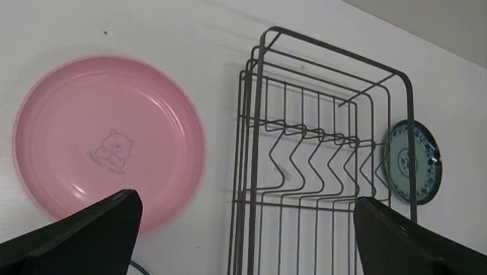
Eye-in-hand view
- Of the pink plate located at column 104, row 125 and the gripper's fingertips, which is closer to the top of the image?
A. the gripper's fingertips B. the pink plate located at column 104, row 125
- B.
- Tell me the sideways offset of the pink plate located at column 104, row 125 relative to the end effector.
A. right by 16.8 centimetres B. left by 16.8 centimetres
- B.
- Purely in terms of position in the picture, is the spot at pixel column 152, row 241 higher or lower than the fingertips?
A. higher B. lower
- B.
